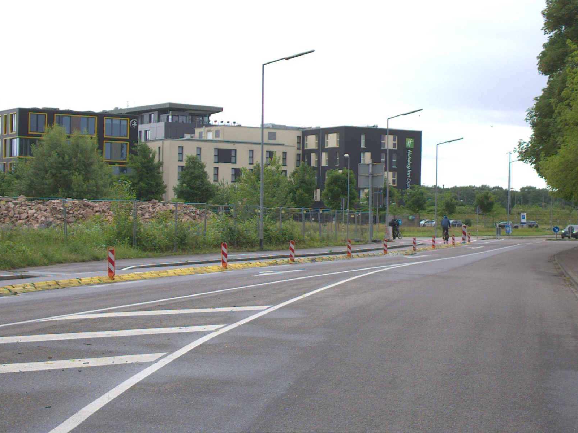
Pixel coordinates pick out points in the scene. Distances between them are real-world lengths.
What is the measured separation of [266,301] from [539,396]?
10.2m

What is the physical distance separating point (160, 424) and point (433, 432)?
1.99 meters

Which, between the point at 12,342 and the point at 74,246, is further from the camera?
the point at 74,246

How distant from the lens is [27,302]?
65.7ft

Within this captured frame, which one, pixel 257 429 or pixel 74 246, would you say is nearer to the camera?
pixel 257 429

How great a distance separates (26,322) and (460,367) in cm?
598

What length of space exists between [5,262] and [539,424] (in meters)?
25.3

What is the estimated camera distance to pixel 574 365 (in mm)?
13381

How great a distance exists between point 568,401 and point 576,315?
378 inches

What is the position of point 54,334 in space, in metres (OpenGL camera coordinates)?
(-2.74, -1.37, -14.46)

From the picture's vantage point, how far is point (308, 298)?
22.0 m

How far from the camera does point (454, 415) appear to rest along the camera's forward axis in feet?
32.3

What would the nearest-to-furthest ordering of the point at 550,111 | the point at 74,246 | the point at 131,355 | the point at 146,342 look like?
the point at 131,355
the point at 146,342
the point at 74,246
the point at 550,111

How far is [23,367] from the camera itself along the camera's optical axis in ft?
37.9

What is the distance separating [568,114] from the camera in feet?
158

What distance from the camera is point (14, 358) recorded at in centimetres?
1217

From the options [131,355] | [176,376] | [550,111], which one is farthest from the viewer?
[550,111]

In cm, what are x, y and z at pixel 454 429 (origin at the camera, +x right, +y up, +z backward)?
(123, -157, -921)

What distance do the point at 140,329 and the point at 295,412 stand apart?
20.3ft

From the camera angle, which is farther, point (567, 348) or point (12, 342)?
point (567, 348)

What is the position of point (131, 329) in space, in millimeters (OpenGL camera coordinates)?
(-1948, -1390, -15314)

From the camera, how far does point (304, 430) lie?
8949 millimetres

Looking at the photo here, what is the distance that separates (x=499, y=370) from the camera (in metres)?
12.8
